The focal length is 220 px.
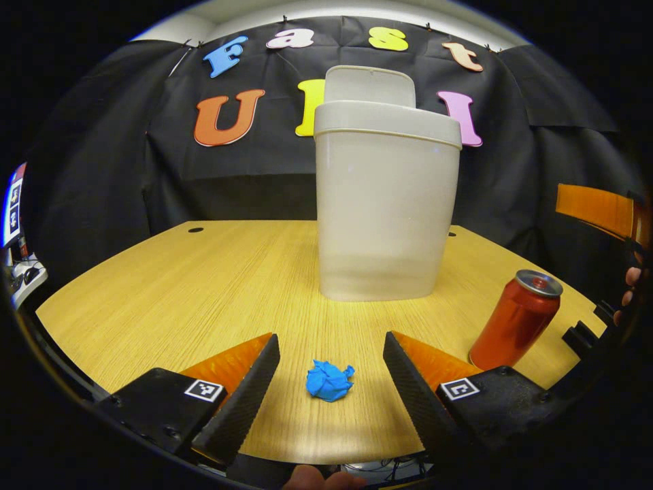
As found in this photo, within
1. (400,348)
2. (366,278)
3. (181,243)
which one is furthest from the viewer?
(181,243)

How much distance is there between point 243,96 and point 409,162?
795mm

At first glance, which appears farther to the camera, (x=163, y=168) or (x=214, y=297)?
(x=163, y=168)

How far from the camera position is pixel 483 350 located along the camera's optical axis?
0.449 ft

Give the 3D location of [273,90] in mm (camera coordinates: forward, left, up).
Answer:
(602, 207, 657)

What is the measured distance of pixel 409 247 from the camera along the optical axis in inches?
9.75

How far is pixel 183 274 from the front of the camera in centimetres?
32.0

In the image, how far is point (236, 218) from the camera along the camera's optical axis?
0.754 metres

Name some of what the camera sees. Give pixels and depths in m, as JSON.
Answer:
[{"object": "light wooden desktop", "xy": [188, 293], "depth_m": 0.270}]

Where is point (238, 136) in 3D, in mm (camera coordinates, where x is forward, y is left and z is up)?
(664, 328, 455)

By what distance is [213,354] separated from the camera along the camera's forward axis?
0.172 meters

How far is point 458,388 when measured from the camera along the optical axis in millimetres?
58

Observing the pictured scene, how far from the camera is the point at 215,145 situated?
660 millimetres

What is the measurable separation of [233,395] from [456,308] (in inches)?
11.20

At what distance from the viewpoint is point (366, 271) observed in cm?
26.2

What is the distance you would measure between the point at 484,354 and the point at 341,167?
25.4cm

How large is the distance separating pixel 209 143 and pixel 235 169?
7.00 inches

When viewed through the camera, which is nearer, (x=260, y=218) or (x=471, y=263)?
(x=471, y=263)
